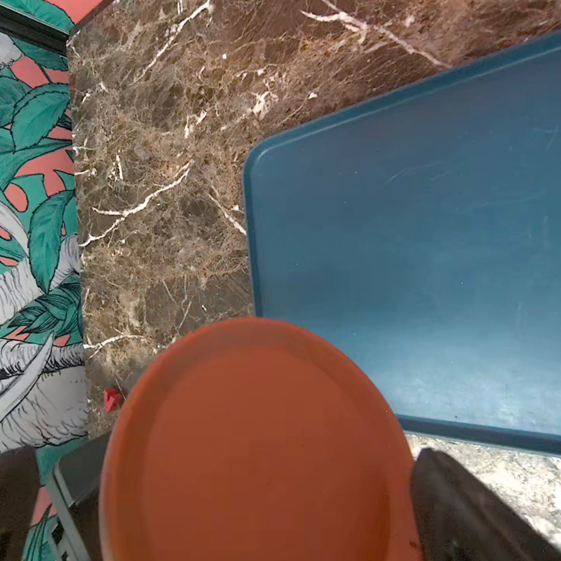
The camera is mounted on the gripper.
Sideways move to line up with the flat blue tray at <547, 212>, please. 227 millimeters to the right
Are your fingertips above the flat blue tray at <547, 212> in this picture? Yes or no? no
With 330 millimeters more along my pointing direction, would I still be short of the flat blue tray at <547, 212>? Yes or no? no
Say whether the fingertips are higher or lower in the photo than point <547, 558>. higher
